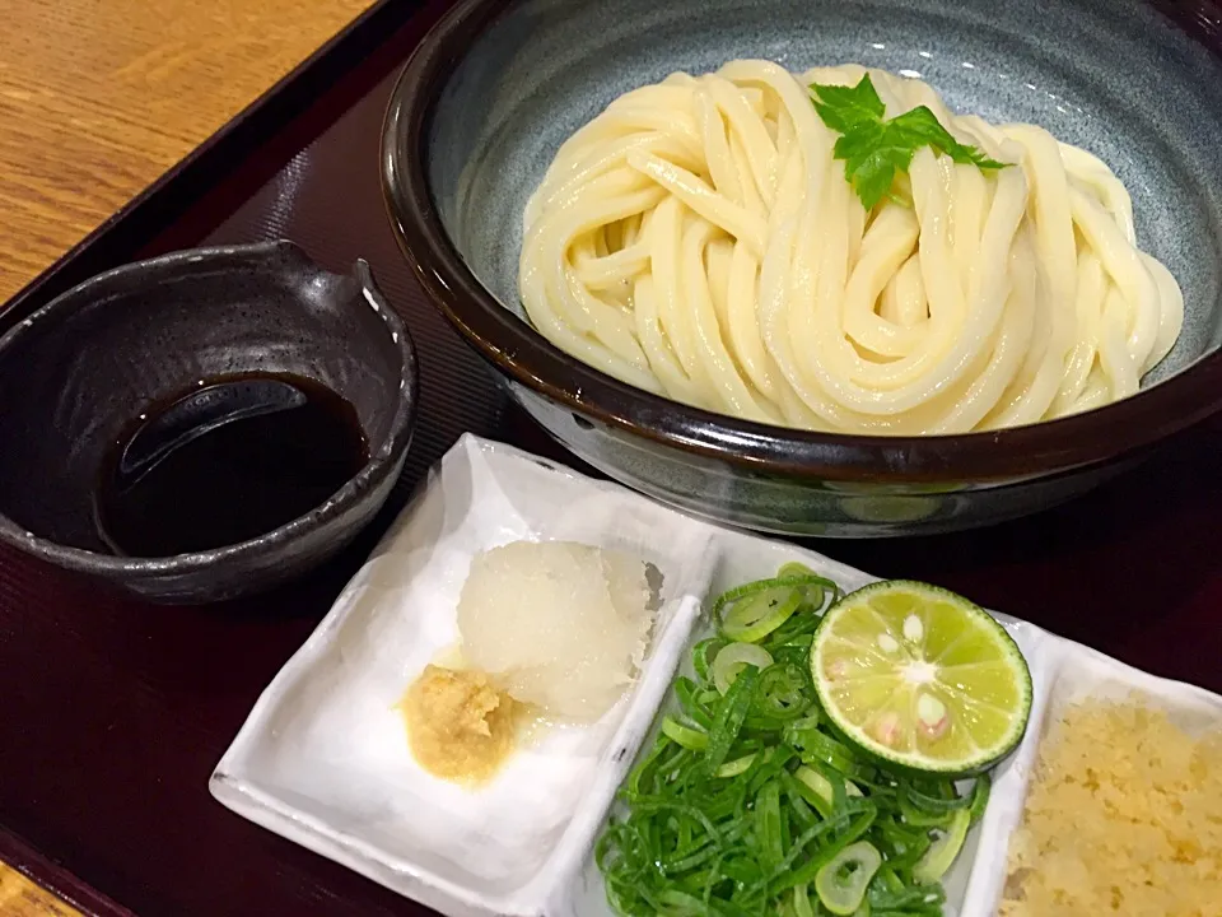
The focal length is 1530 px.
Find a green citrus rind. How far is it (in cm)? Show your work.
Pixel: (945, 676)
Endpoints: (817, 628), (1024, 732)
Apparent span = √((1024 − 817)² + (732 − 628)²) = 232 px
Real span ≈ 3.9 cm
Distance from the camera = focal length × real span ÷ apparent span = 1530 × 3.9 ÷ 232 = 25.7 cm
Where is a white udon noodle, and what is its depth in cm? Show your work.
Pixel: (830, 279)
Endpoints: (525, 218), (1181, 315)
Apparent span = √((1181 − 525)² + (315 − 218)²) = 663 px
Real span ≈ 12.5 cm
Distance from the camera = focal length × real span ÷ apparent span = 1530 × 12.5 ÷ 663 = 28.8 cm
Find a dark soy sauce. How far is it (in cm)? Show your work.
Pixel: (227, 465)
Endpoints: (97, 513), (357, 417)
Apparent span = √((357 − 97)² + (513 − 417)²) = 277 px
Real span ≈ 5.3 cm
Distance from the camera = focal length × real span ÷ apparent span = 1530 × 5.3 ÷ 277 = 29.3 cm
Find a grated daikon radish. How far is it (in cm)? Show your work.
Pixel: (558, 623)
Endpoints: (463, 595), (644, 651)
Apparent span = √((644 − 463)² + (651 − 595)²) = 189 px
Real span ≈ 3.4 cm
Distance from the camera = focal length × real span ÷ apparent span = 1530 × 3.4 ÷ 189 = 27.5 cm
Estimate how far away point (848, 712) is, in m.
0.255
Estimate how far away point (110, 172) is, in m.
0.362
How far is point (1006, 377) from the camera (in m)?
0.270
